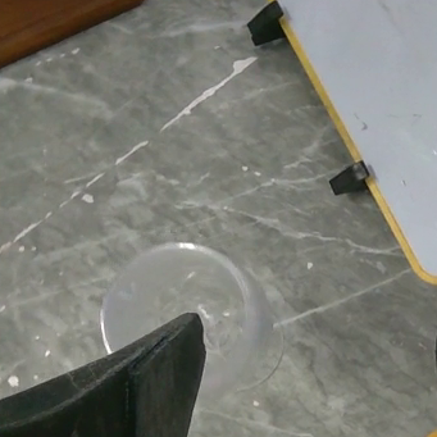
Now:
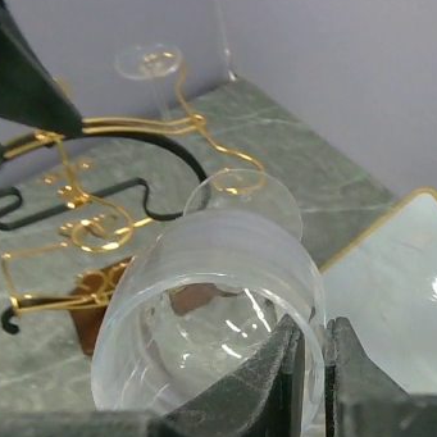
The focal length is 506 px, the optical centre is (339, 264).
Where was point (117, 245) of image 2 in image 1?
out of view
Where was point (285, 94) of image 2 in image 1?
out of view
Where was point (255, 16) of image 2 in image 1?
out of view
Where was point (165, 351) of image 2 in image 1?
moved
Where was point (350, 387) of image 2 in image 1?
on the gripper
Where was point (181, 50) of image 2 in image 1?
out of view
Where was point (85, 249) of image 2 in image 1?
out of view
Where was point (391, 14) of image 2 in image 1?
out of view
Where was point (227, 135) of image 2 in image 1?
out of view
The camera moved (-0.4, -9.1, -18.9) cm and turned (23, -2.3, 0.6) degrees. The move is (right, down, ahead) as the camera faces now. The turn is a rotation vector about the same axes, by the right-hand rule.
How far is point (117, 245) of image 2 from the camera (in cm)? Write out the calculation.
Same point in image 1: out of view, so can't triangulate
Depth by eye ≈ 71.2 cm
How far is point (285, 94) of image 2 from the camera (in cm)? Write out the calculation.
Same point in image 1: out of view, so can't triangulate
Depth by eye ≈ 87.6 cm
